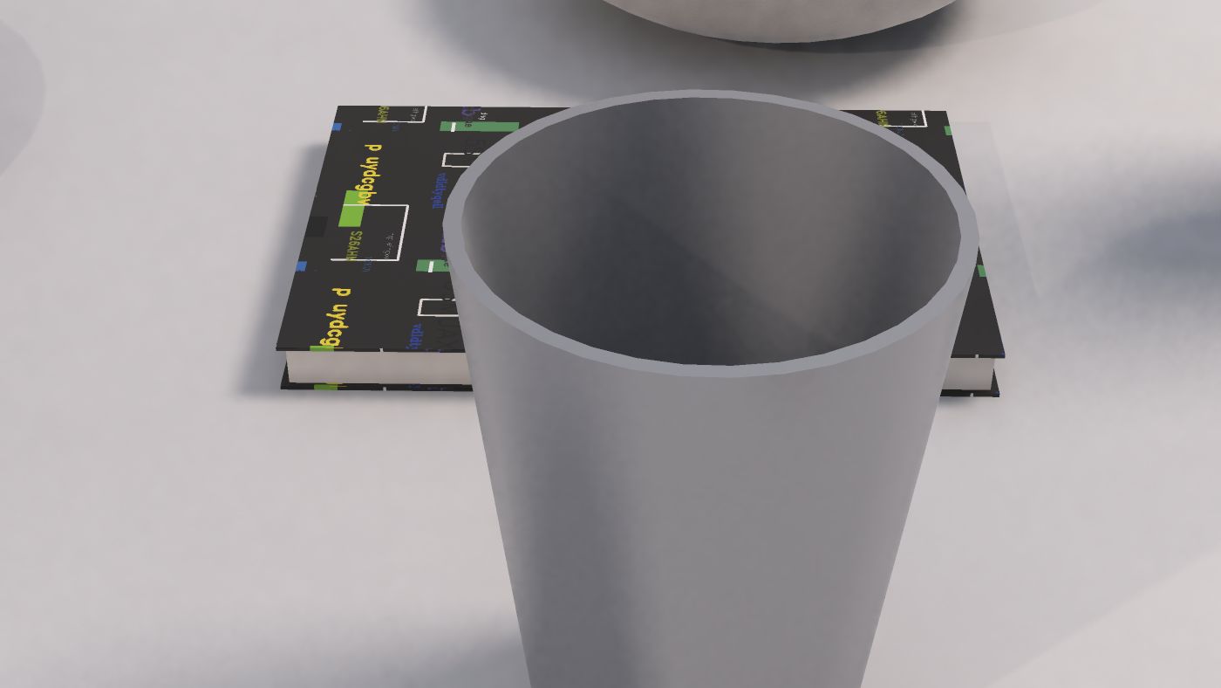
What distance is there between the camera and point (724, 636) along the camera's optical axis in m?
0.338

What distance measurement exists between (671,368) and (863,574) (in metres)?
0.067

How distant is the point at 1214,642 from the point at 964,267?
138 millimetres

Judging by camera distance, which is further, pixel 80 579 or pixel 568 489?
pixel 80 579

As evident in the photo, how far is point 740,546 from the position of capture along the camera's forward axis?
32.3 centimetres

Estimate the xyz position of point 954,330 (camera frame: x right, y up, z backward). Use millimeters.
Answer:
(56, 2, -325)

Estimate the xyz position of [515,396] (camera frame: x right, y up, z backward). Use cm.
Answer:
(-1.5, -0.8, -32.0)

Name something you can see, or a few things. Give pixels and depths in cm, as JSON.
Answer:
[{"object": "cup", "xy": [705, 464], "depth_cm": 31.0}]

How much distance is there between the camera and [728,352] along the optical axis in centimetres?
39.2

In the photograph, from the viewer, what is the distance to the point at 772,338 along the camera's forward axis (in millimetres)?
387

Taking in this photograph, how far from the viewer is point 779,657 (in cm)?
34.5

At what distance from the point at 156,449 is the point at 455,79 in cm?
18.8

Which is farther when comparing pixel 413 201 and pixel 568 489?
pixel 413 201

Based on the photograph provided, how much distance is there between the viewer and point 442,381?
19.09 inches

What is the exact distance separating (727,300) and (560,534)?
73 millimetres

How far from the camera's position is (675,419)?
0.998ft

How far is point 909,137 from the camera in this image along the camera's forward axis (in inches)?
22.01

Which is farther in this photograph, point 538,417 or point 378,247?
point 378,247
